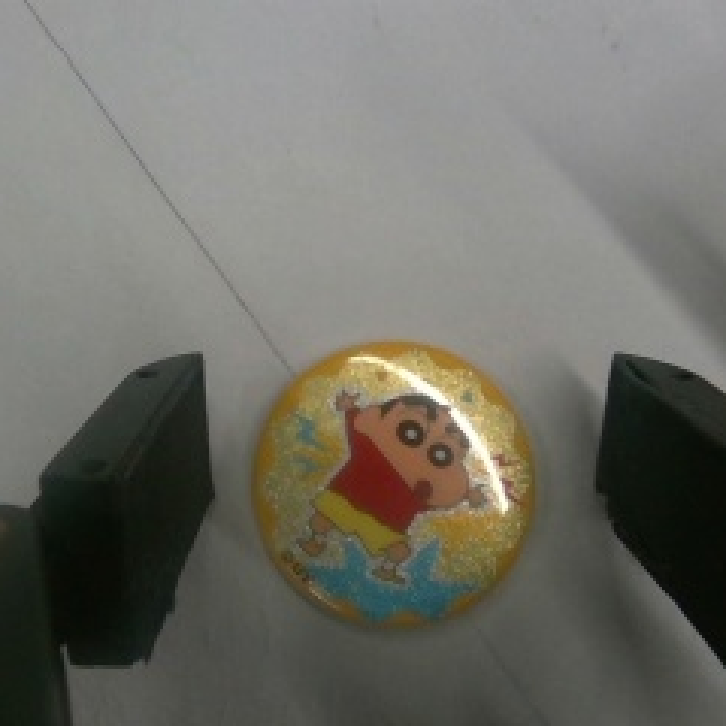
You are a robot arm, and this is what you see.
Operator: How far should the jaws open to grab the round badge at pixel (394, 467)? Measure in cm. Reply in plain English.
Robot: For the round badge at pixel (394, 467), the width is 4.3 cm.
